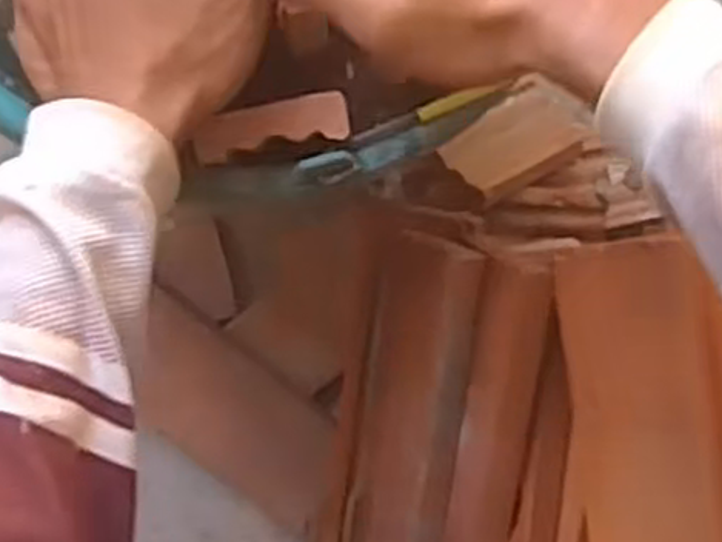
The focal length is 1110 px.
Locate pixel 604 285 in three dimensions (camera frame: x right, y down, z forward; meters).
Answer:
(0.111, 0.007, 0.495)

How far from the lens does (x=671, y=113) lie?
13.59 inches

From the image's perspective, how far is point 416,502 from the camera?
0.55 metres

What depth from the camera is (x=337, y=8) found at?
14.97 inches

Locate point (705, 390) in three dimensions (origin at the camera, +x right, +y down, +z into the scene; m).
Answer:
(0.153, 0.053, 0.479)

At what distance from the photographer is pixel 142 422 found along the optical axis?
64.1 cm

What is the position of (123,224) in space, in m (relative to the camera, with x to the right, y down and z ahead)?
(-0.079, -0.016, 0.378)

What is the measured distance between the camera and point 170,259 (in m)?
0.65

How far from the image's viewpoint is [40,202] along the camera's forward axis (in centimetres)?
36.5

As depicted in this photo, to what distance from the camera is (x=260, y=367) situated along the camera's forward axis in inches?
25.53

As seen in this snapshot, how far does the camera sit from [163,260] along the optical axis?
64.1 centimetres

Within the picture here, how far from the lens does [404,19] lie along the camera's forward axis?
0.38 m
